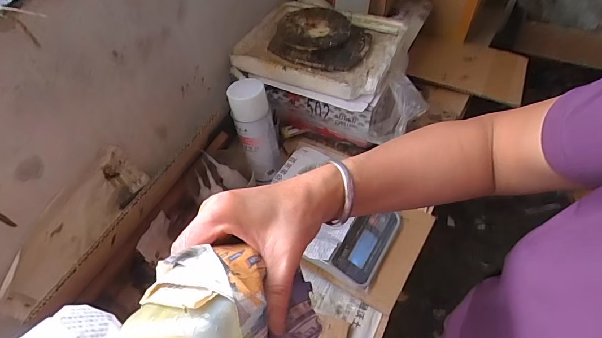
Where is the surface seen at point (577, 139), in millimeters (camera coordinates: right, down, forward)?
(204, -22, 283)

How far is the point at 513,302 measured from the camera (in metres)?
0.280

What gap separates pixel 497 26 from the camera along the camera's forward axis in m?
1.354

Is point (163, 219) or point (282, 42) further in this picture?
point (282, 42)

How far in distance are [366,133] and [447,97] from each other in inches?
11.02

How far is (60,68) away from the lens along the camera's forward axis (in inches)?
17.52

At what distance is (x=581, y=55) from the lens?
134.9cm

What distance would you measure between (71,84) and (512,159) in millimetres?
504

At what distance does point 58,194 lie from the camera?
1.625 ft

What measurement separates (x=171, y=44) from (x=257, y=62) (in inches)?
6.29

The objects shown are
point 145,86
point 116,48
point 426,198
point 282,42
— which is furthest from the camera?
point 282,42

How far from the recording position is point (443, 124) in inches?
14.83

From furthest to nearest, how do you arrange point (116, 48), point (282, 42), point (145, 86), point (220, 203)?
point (282, 42) > point (145, 86) > point (116, 48) > point (220, 203)

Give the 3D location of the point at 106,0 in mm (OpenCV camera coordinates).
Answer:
(-249, -216, 470)

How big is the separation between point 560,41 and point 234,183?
1.353 meters

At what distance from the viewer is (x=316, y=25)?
2.378ft

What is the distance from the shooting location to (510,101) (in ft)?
2.813

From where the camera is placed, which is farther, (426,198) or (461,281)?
(461,281)

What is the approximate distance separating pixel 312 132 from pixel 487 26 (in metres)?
1.022

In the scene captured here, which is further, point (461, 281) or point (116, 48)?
point (461, 281)

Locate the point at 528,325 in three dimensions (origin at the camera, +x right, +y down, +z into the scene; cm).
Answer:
(15.5, 10.7, 26.2)

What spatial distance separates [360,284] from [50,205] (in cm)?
44.8

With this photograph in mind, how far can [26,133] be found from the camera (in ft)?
1.430
